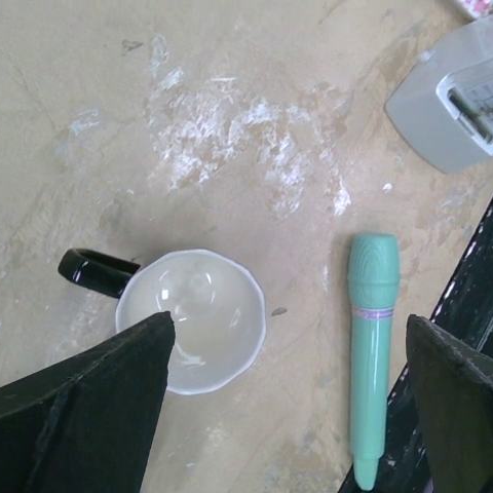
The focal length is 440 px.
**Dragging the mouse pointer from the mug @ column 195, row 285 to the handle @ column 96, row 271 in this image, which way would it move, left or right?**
Left.

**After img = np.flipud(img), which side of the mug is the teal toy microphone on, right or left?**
Right.

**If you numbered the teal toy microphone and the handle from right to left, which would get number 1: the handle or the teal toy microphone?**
The teal toy microphone.

